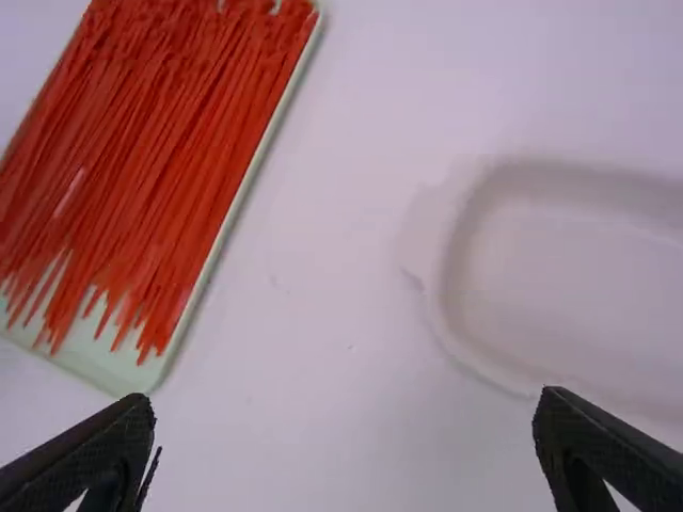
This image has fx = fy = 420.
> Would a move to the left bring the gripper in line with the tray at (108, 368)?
yes
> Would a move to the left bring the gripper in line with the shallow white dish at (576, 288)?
no
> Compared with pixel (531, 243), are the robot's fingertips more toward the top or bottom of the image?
bottom
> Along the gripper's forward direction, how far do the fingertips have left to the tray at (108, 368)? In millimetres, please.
182 millimetres
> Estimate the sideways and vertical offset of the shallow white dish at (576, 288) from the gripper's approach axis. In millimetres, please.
right by 147 millimetres, down by 58 millimetres
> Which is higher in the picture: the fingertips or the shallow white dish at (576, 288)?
the shallow white dish at (576, 288)
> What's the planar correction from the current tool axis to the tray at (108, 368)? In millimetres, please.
left by 183 millimetres, down by 143 millimetres
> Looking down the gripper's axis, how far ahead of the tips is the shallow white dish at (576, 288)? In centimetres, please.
16.1 centimetres
